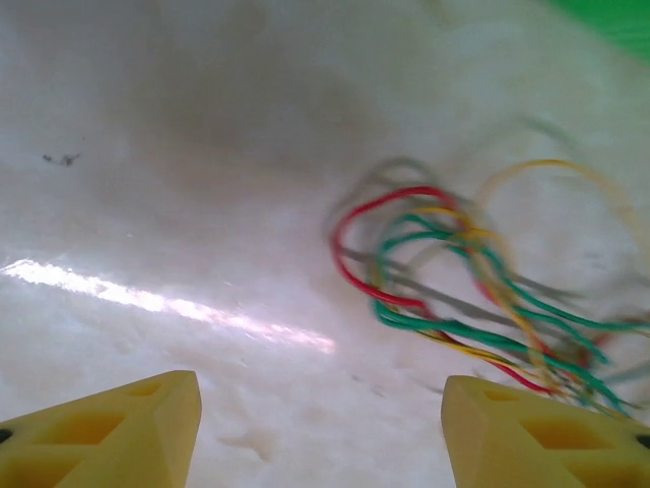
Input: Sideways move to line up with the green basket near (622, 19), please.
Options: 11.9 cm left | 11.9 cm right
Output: 11.9 cm right
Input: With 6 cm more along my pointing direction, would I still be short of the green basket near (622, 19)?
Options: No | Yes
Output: Yes
